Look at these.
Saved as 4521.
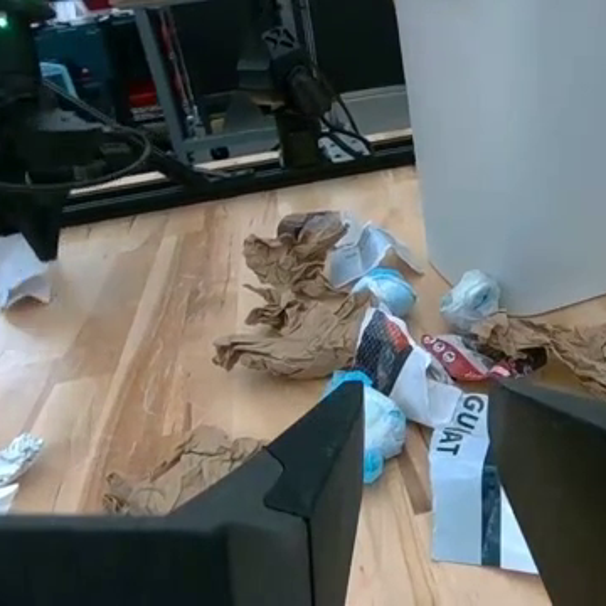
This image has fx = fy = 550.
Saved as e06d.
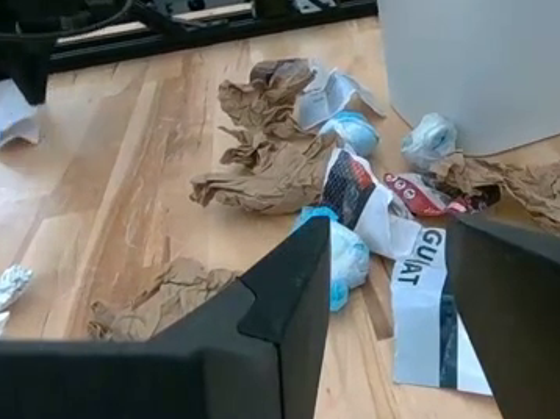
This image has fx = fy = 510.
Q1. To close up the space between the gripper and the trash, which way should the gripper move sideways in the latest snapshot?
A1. left

